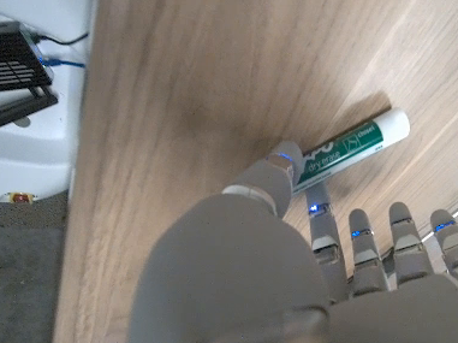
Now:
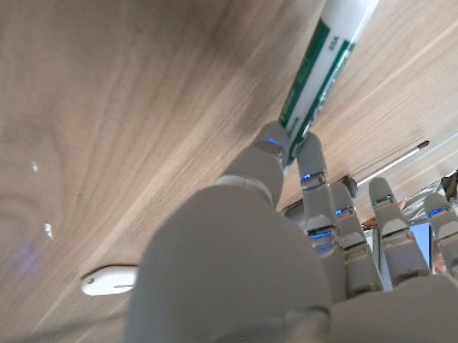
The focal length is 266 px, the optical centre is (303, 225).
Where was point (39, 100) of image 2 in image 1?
[150, 247]
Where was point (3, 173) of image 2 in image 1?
[122, 300]
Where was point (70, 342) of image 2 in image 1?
out of view
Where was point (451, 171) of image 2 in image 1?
out of view
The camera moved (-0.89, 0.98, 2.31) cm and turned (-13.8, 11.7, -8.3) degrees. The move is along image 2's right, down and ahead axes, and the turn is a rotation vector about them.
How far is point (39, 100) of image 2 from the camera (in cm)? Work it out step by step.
Match in image 1: (150, 247)
Lens distortion: small, but non-square pixels can throw off triangulation
Depth by eye ~ 11.7 cm
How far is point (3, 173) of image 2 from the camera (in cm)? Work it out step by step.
Match in image 1: (122, 300)
Lens distortion: small, but non-square pixels can throw off triangulation
Depth by eye ~ 14.2 cm
